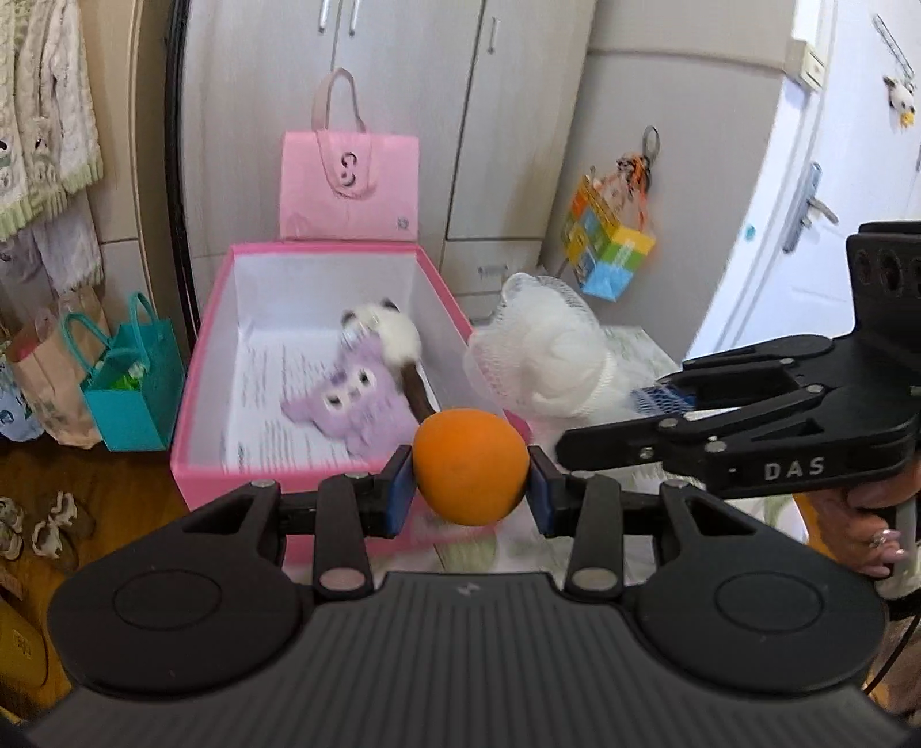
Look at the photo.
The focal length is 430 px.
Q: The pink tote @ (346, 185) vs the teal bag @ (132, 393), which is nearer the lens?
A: The teal bag, it seems.
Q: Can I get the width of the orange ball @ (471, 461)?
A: Looks like 0.037m.
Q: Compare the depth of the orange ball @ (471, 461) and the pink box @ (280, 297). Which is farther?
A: The more distant is the pink box.
